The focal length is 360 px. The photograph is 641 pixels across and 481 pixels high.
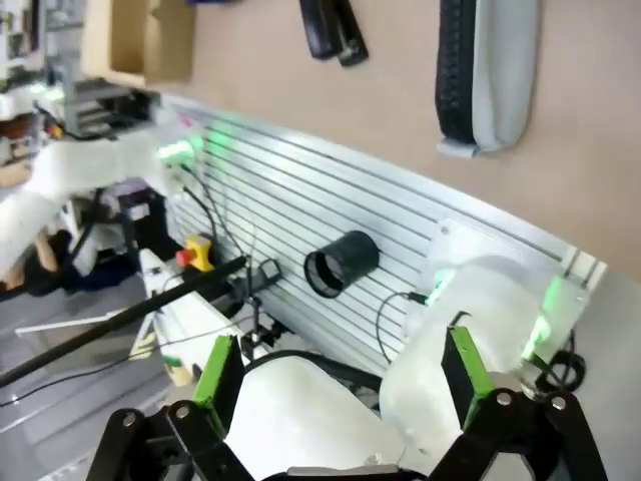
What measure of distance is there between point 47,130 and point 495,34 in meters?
2.659

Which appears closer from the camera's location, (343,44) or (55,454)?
(343,44)

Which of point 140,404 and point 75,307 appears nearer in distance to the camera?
point 140,404

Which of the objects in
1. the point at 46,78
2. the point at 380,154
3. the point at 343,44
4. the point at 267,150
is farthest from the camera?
the point at 46,78

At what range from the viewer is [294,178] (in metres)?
0.668

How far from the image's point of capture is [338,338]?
2.438 feet

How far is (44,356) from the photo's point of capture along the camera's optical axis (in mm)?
401

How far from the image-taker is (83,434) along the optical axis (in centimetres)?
223.4

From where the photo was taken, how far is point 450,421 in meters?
0.272

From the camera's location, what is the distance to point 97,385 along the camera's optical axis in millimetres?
2564

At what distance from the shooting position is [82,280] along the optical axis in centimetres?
246.1

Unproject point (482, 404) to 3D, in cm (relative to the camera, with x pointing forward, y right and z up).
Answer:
(8.8, 4.5, -4.3)

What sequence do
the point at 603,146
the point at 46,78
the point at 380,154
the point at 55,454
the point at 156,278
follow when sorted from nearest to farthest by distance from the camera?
the point at 603,146, the point at 380,154, the point at 156,278, the point at 46,78, the point at 55,454

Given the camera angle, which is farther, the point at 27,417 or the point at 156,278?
the point at 27,417

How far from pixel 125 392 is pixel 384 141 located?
3109 millimetres

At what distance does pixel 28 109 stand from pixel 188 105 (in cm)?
168.7

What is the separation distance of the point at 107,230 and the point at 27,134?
118.5 centimetres

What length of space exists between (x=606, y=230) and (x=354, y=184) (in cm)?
40.1

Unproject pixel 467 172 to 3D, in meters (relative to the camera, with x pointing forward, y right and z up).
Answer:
(0.315, 0.137, 0.070)

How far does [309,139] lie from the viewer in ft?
2.013

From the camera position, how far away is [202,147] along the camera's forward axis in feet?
2.687

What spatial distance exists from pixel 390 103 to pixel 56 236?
282.2 centimetres

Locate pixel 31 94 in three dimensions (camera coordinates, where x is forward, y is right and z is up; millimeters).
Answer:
(1549, -1731, 924)
